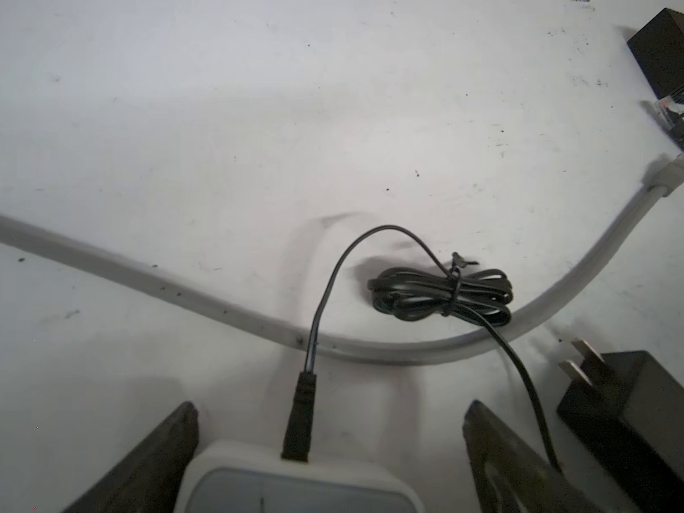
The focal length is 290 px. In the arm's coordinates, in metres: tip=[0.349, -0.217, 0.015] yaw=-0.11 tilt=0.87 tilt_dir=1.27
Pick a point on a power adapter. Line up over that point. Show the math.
Power adapter: at (649, 426)
Where the gripper would land: (321, 413)
Offset right in the picture ≈ 0.110 m
Offset up in the picture ≈ -0.004 m
Picture right, in the arm's axes = (cos(yaw), sin(yaw)) = (cos(-0.11), sin(-0.11)) = (0.994, -0.110)
Picture up, in the arm's axes = (-sin(yaw), cos(yaw)) = (0.110, 0.994)
Move = offset right × picture right + offset up × picture up = 0.110 × (0.994, -0.110) + (-0.004) × (0.110, 0.994) = (0.109, -0.016) m
Goal = tip + move = (0.349, -0.217) + (0.109, -0.016) = (0.458, -0.233) m
Length of the move = √(0.109² + (-0.016)²) = 0.110 m
Lined up to begin with (within 0.02 m)? 0.110 ≥ 0.02, so no
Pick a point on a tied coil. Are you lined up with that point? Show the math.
Tied coil: at (441, 293)
Where the gripper would land: (321, 413)
Offset right in the picture ≈ 0.044 m
Offset up in the picture ≈ 0.040 m
Picture right, in the arm's axes = (cos(yaw), sin(yaw)) = (cos(-0.11), sin(-0.11)) = (0.994, -0.110)
Picture up, in the arm's axes = (-sin(yaw), cos(yaw)) = (0.110, 0.994)
Move = offset right × picture right + offset up × picture up = 0.044 × (0.994, -0.110) + 0.040 × (0.110, 0.994) = (0.048, 0.035) m
Goal = tip + move = (0.349, -0.217) + (0.048, 0.035) = (0.397, -0.182) m
Length of the move = √(0.048² + 0.035²) = 0.059 m
Lined up (within 0.02 m)? 0.059 ≥ 0.02, so no
